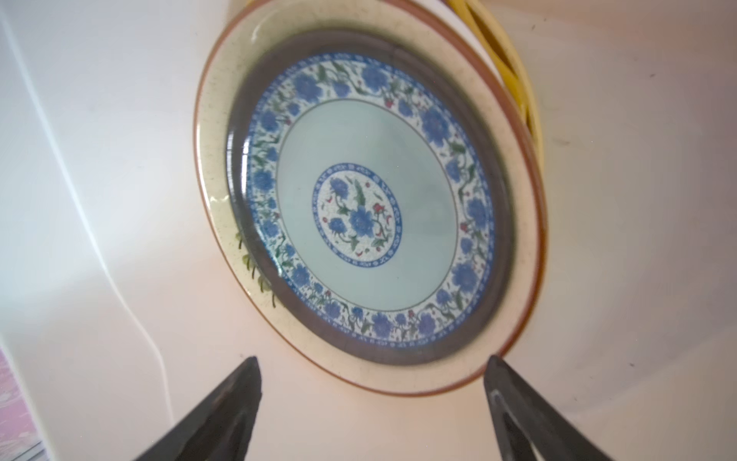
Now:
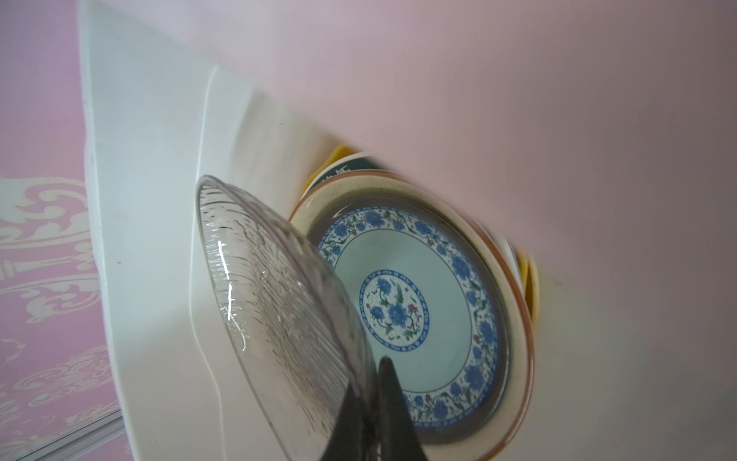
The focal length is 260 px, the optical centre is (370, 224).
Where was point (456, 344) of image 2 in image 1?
[438, 241]
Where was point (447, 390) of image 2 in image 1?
[432, 300]
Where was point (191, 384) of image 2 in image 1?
[119, 351]
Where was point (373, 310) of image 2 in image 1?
[332, 224]
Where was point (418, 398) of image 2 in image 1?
[400, 316]
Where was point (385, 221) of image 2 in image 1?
[322, 88]
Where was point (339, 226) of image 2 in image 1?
[265, 114]
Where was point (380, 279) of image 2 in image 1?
[333, 180]
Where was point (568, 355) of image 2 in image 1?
[576, 235]
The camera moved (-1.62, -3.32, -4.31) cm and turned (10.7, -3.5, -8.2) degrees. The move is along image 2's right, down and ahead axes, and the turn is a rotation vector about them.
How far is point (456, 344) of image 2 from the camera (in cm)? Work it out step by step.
Match in image 1: (438, 241)
Lens distortion: small, but non-square pixels can throw off triangulation
Depth ≈ 15.3 cm
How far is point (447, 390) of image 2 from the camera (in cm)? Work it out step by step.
Match in image 1: (432, 300)
Lens distortion: small, but non-square pixels can throw off triangulation
Depth ≈ 15.9 cm
